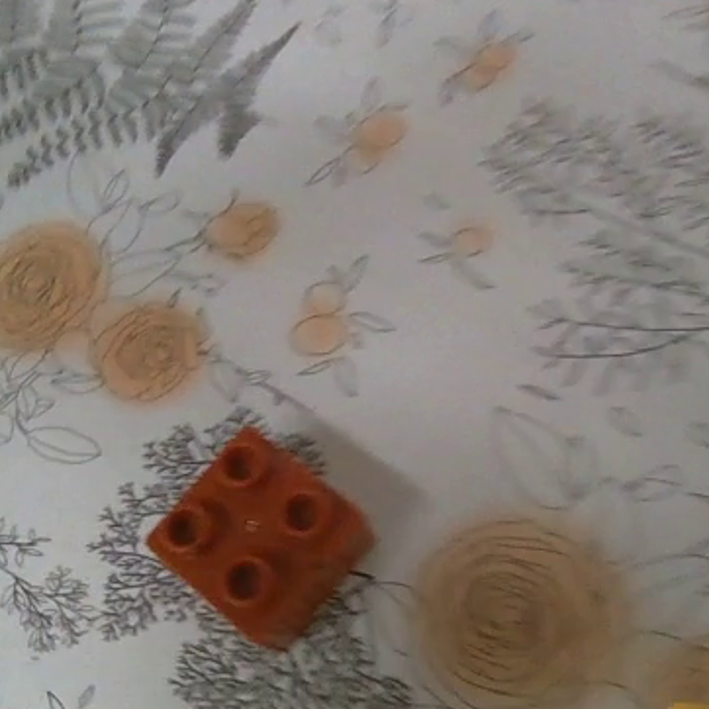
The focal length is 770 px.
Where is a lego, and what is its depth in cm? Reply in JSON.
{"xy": [261, 531], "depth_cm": 14.5}
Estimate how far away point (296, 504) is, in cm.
14.5
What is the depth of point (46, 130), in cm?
22.4
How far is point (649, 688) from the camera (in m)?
0.141
